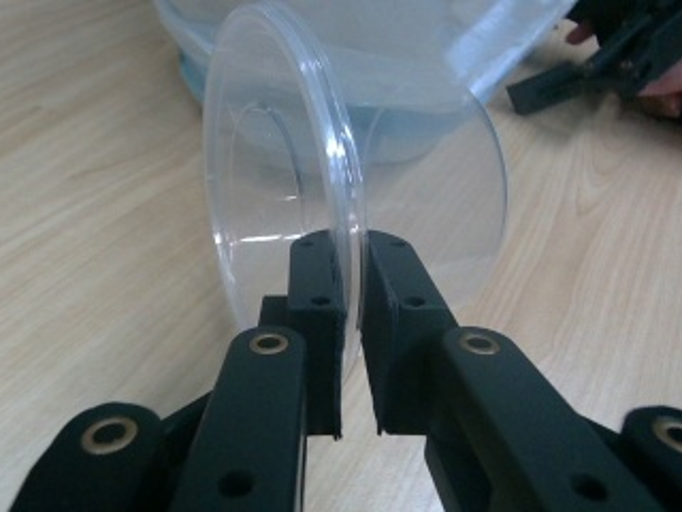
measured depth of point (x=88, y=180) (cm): 22
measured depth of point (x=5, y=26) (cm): 28
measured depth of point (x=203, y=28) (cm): 20
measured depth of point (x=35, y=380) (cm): 16
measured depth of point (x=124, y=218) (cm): 21
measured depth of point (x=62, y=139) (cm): 23
